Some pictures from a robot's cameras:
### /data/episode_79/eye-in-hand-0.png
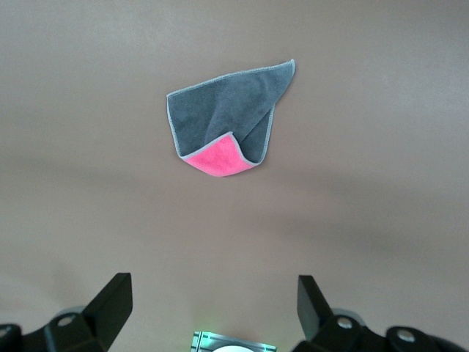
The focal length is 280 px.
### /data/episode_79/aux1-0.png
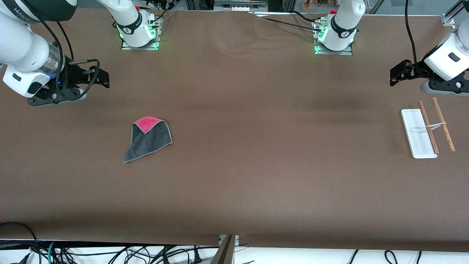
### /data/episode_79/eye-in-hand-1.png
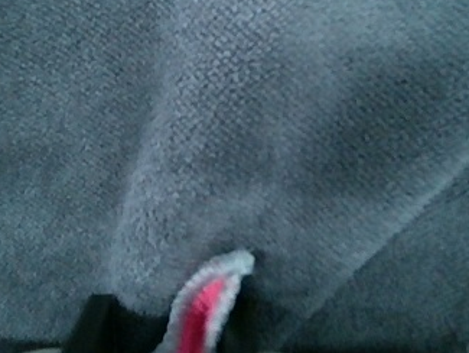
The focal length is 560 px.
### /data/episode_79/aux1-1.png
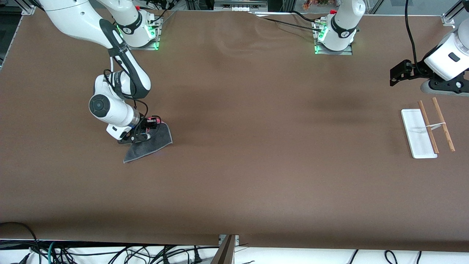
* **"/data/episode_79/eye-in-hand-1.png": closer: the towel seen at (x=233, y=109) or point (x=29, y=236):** The towel seen at (x=233, y=109)
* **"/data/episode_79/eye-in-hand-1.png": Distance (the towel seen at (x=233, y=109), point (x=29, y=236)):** 7.5 cm
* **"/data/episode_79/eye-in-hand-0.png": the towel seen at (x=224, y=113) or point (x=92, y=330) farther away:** The towel seen at (x=224, y=113)
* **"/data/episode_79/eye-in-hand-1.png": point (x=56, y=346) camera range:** 17.5 cm
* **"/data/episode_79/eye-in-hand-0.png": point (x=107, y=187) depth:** 55.8 cm
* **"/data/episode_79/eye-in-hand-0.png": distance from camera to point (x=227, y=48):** 47.6 cm
